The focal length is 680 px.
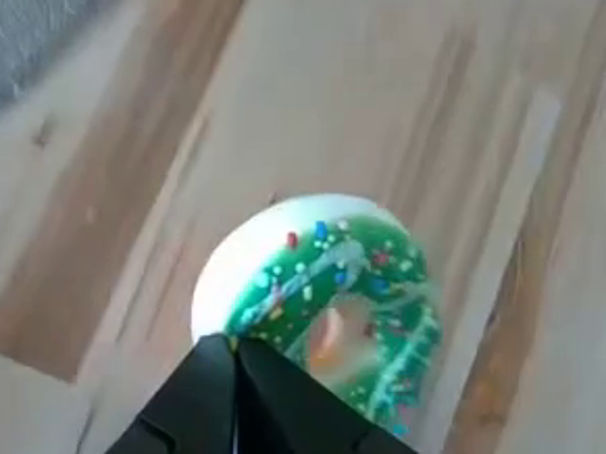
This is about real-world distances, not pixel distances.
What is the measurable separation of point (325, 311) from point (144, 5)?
70mm

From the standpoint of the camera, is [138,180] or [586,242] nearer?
[138,180]

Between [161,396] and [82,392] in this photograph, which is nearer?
[161,396]

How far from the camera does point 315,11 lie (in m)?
0.155

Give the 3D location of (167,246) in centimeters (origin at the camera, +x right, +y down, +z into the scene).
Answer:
(-2.7, 0.4, 13.3)

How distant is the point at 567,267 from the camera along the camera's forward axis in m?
0.190

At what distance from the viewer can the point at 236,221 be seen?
141 mm

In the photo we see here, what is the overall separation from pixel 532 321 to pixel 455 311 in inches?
1.00

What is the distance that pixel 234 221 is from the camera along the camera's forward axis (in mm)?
141

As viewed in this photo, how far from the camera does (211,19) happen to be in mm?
141

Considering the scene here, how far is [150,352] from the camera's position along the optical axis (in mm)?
129

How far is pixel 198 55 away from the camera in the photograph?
0.139m

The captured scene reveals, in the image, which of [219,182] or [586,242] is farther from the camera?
[586,242]

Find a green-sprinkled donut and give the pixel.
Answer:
(327, 311)

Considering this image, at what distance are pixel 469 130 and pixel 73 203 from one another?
0.100 m

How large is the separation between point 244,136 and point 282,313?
1.75 inches

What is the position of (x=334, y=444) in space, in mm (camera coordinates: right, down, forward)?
(3, 23, 71)

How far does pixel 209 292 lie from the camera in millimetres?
122
